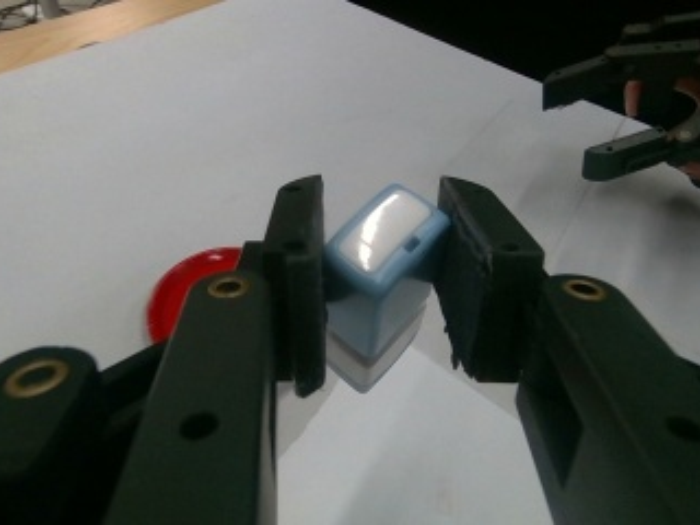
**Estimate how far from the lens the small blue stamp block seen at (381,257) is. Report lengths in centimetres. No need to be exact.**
About 10 cm.

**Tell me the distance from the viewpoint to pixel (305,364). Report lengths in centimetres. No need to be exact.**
Maybe 9 cm.

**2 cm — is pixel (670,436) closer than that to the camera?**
no

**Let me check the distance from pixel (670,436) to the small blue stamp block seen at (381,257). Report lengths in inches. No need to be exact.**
2 in

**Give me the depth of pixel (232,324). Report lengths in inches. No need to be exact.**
3 in.

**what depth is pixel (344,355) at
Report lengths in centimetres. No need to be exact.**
It's 12 cm away.

